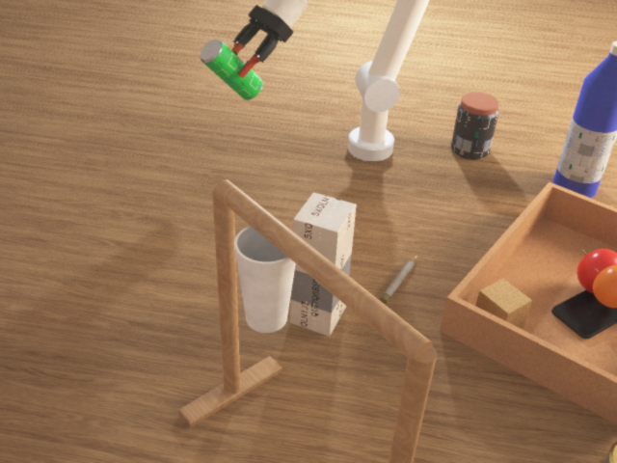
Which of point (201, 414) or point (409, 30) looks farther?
point (409, 30)

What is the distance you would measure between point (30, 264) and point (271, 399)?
19.87 inches

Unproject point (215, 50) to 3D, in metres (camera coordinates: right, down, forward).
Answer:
(-0.170, -0.331, 1.315)

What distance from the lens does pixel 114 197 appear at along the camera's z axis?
139.0 cm

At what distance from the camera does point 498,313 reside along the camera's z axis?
1109 millimetres

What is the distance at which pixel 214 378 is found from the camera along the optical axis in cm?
105.6

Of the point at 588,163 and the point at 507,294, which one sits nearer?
the point at 507,294

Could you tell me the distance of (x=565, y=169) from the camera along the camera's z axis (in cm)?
142.5

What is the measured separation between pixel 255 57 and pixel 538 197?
583 mm

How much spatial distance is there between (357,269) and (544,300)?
0.319 metres

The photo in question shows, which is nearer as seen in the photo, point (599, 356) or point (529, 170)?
point (599, 356)

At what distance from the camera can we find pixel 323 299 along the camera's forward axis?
3.561ft

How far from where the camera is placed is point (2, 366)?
3.476 feet

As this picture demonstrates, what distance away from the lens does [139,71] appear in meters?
1.798

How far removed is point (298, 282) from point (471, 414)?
315 millimetres

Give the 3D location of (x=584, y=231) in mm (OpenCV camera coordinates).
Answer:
(518, 1, 1347)

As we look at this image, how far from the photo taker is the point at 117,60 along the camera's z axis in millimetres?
1843
